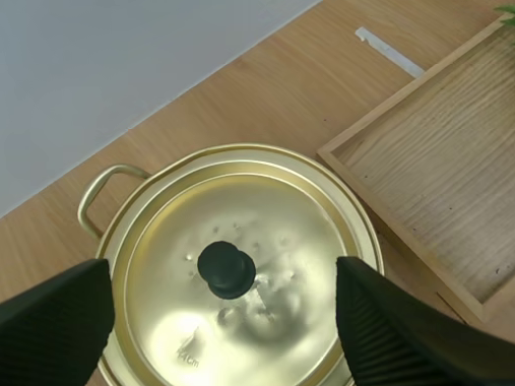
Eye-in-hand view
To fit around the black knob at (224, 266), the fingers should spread 1 inch.
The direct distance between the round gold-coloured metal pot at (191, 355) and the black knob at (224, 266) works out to 2 inches.
